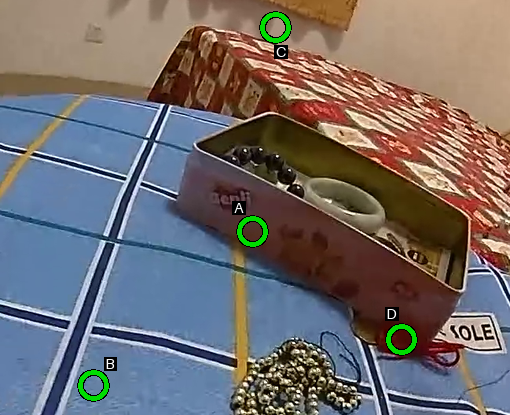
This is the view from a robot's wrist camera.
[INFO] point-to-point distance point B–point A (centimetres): 16
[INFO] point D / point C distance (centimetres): 230
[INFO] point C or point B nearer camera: point B
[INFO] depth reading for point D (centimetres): 28
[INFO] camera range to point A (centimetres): 31
